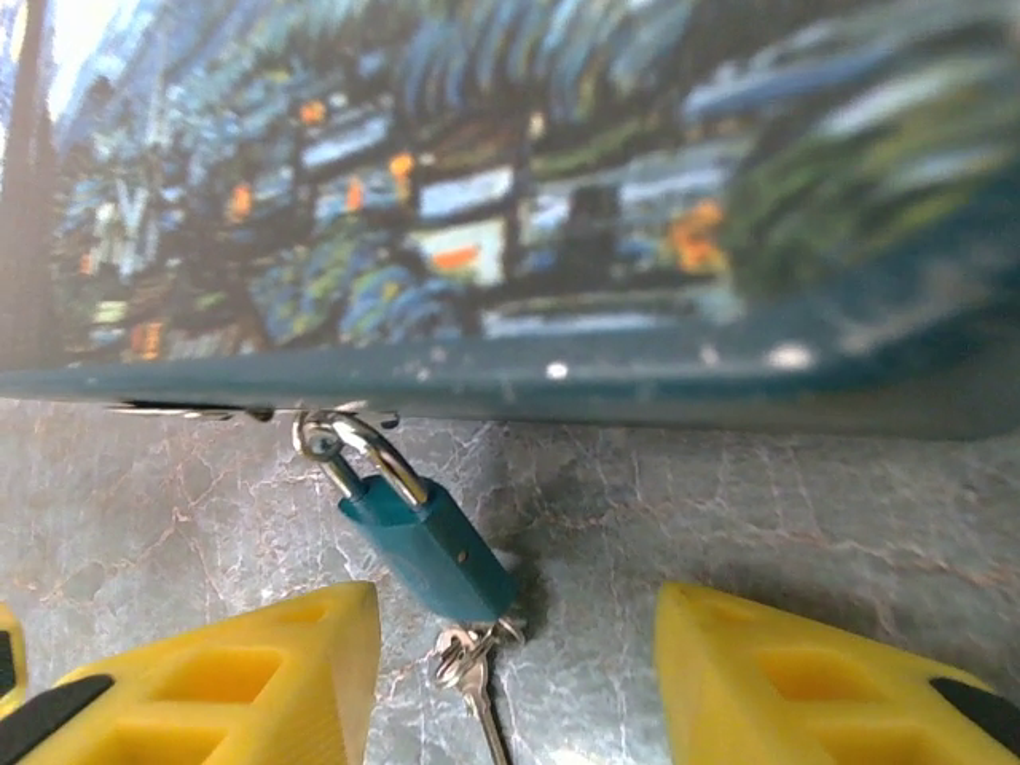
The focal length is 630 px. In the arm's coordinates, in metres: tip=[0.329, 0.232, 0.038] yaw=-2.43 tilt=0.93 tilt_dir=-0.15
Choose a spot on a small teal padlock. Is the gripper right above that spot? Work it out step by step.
Small teal padlock: at (423, 544)
Going straight down, the gripper lands at: (592, 597)
Offset right in the picture ≈ -0.011 m
Offset up in the picture ≈ 0.010 m
Picture right, in the arm's axes = (cos(yaw), sin(yaw)) = (cos(-2.43), sin(-2.43)) = (-0.757, -0.653)
Picture up, in the arm's axes = (-sin(yaw), cos(yaw)) = (0.653, -0.757)
Move = offset right × picture right + offset up × picture up = -0.011 × (-0.757, -0.653) + 0.010 × (0.653, -0.757) = (0.015, 0.000) m
New position = tip + move = (0.329, 0.232) + (0.015, 0.000) = (0.344, 0.232) m
Length of the move = √(0.015² + 0.000²) = 0.015 m
Lined up (within 0.02 m)? 0.015 < 0.02, so yes
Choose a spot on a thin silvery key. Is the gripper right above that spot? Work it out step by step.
Thin silvery key: at (475, 678)
Going straight down, the gripper lands at: (592, 597)
Offset right in the picture ≈ -0.027 m
Offset up in the picture ≈ -0.018 m
Picture right, in the arm's axes = (cos(yaw), sin(yaw)) = (cos(-2.43), sin(-2.43)) = (-0.757, -0.653)
Picture up, in the arm's axes = (-sin(yaw), cos(yaw)) = (0.653, -0.757)
Move = offset right × picture right + offset up × picture up = -0.027 × (-0.757, -0.653) + (-0.018) × (0.653, -0.757) = (0.009, 0.031) m
New position = tip + move = (0.329, 0.232) + (0.009, 0.031) = (0.338, 0.263) m
Length of the move = √(0.009² + 0.031²) = 0.032 m
Lined up (within 0.02 m)? 0.032 ≥ 0.02, so no
